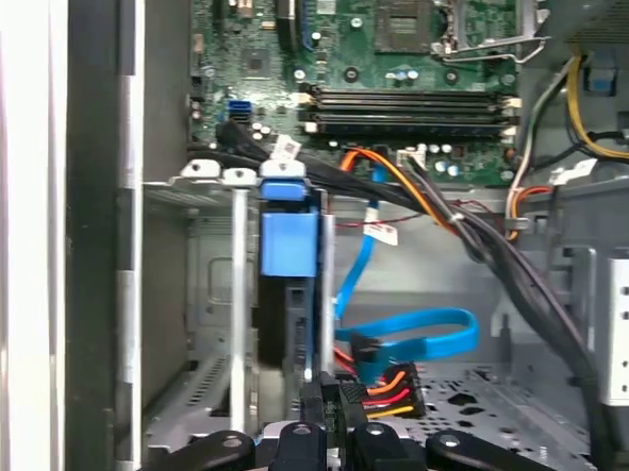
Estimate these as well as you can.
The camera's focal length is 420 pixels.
Looking through the camera, the plug @ (385, 389) is about 181 millimeters away.
Looking through the camera, the spot at (415, 27) is about 318 millimeters away.
The range from the camera to the disk @ (286, 300) is 180 millimeters.
A straight line from the disk @ (286, 300) to the plug @ (385, 389) would be 57 millimeters long.
In camera coordinates, the spot at (304, 158) has a depth of 247 millimeters.
The difference in camera distance, the spot at (374, 148) minus the spot at (87, 340), is 139 millimeters.
